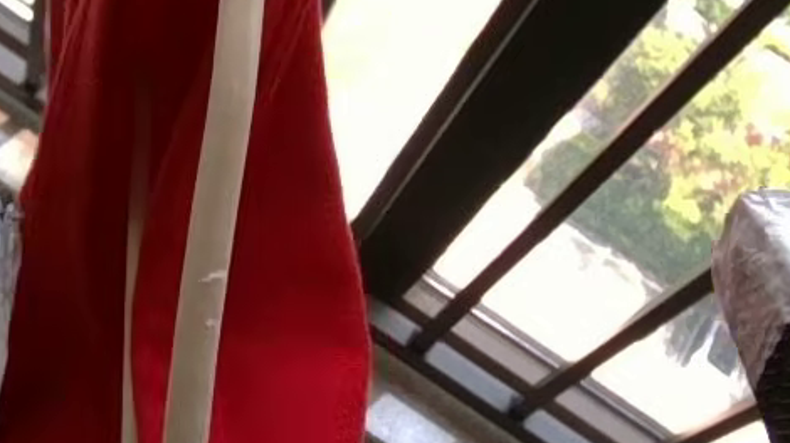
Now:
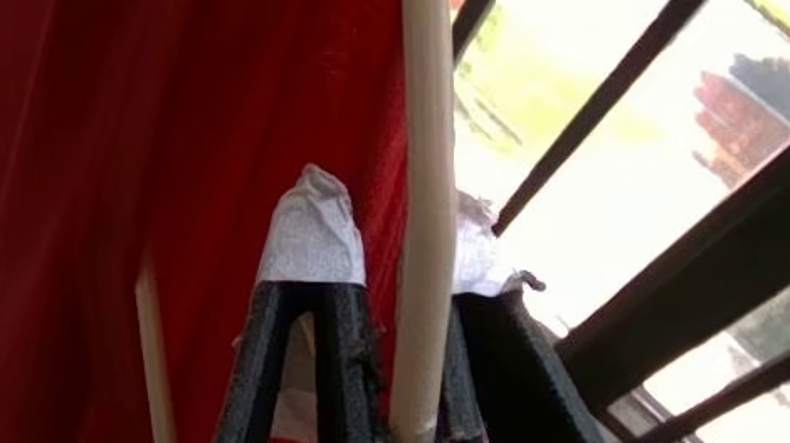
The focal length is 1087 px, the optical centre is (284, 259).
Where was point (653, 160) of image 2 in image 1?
[396, 38]
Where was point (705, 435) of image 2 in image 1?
[490, 302]
